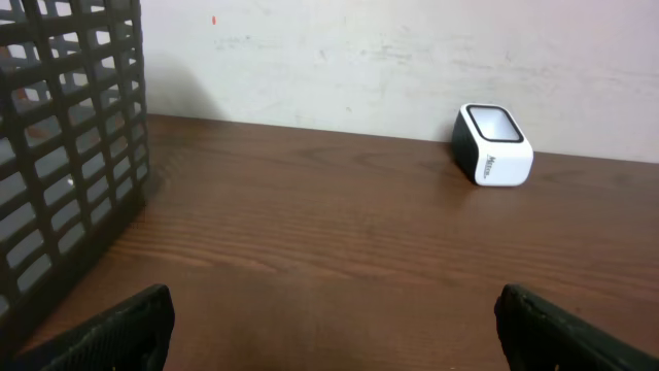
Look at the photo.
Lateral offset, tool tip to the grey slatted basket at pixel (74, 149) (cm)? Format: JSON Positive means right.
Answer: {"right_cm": -18.7}
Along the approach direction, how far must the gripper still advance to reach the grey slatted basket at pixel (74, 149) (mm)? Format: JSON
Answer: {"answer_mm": 157}
